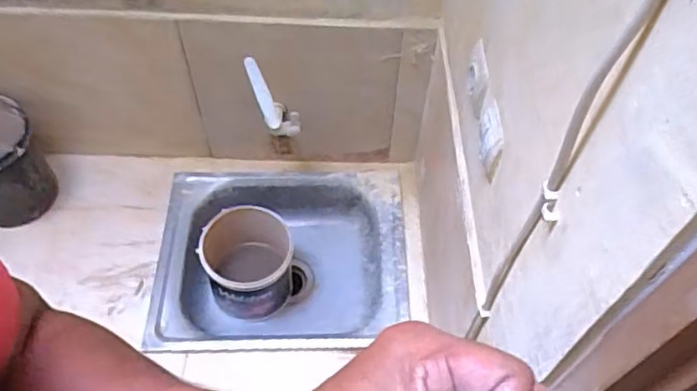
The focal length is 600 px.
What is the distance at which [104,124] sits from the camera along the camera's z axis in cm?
127.1

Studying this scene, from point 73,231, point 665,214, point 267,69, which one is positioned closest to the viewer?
point 665,214

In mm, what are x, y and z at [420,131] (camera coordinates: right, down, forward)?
(154, -138, 1287)

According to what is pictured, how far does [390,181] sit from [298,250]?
27.4 centimetres

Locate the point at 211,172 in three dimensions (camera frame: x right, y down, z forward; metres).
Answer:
(-0.302, -0.050, 1.348)

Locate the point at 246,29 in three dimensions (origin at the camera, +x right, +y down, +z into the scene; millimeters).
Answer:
(-180, -295, 1076)

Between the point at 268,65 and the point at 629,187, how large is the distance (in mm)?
865

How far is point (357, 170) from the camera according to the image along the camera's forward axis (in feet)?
4.444

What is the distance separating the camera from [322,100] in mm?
1220

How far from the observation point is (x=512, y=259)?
25.03 inches

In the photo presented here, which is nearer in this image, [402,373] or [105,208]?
[402,373]

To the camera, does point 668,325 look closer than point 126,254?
Yes

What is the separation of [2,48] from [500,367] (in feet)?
3.743

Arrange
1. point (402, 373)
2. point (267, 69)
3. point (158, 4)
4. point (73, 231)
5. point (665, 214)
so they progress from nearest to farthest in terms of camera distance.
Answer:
point (402, 373) < point (665, 214) < point (158, 4) < point (267, 69) < point (73, 231)

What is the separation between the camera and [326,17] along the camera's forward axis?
1050mm

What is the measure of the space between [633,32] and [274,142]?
100.9cm

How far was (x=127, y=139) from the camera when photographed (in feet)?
4.299

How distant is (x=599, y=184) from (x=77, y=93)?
105.1cm

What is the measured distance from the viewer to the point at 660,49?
0.354m

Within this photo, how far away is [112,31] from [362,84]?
1.507 ft

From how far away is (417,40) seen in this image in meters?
1.072

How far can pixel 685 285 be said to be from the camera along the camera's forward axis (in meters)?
0.353
